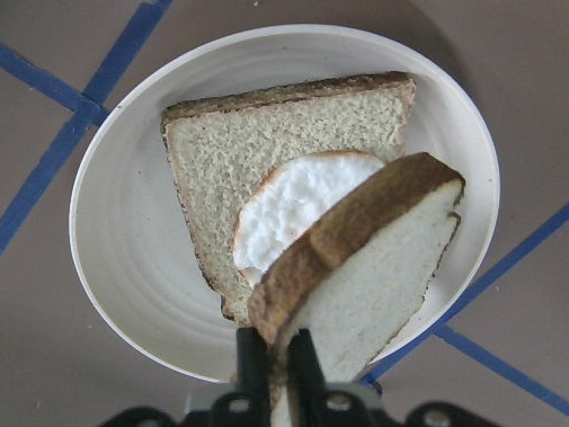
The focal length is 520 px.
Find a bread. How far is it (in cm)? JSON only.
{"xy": [350, 281], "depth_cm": 15.4}
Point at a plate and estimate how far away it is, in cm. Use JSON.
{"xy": [133, 255], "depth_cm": 26.1}
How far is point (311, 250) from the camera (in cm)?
15.0
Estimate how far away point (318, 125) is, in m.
0.221
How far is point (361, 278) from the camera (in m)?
0.157
